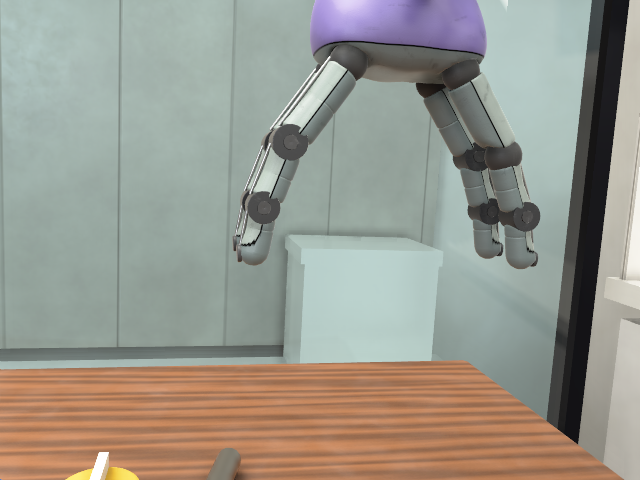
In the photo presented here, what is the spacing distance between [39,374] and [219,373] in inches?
8.04

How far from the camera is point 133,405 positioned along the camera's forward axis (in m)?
0.588

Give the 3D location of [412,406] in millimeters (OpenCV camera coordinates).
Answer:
(101, 182, 623)

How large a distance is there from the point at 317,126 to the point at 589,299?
1.006 meters

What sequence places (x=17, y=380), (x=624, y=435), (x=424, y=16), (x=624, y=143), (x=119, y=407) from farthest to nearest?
(x=624, y=143) → (x=624, y=435) → (x=17, y=380) → (x=119, y=407) → (x=424, y=16)

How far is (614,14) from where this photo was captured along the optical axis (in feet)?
3.428

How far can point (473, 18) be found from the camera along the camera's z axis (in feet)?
0.929

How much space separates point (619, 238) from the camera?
183.4 centimetres

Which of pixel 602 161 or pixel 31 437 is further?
pixel 602 161

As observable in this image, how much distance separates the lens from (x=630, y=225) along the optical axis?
4.314 feet

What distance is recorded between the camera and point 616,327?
72.34 inches

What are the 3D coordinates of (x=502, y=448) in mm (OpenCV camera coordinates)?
(172, 196, 537)

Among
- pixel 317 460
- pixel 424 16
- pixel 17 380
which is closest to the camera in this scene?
pixel 424 16

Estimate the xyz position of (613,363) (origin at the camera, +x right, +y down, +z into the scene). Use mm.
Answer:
(949, 399, 1846)

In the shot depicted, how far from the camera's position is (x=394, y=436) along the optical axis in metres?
0.550

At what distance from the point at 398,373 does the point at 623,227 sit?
1413mm

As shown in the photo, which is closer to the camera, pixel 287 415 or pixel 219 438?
pixel 219 438

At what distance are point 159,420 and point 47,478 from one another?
12.4 cm

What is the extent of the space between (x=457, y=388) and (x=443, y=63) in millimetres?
489

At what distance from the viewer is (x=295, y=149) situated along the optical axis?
0.275 metres

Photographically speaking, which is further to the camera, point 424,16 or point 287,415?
point 287,415

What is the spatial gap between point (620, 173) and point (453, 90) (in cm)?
179.2

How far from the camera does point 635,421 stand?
4.216 ft
